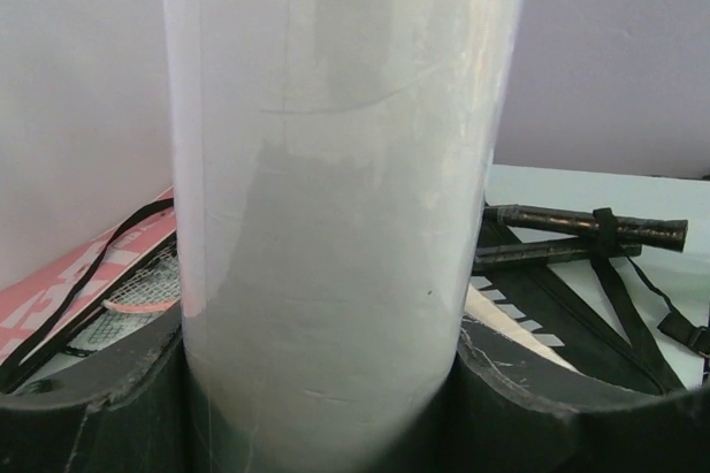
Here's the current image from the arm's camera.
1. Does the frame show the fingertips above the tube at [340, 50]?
No.
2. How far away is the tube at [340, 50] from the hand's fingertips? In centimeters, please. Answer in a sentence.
The Euclidean distance from the gripper fingertips to the tube at [340, 50] is 9.8 cm.
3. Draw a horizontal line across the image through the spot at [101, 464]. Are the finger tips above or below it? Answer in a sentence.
In the image, the finger tips are above the spot at [101, 464].
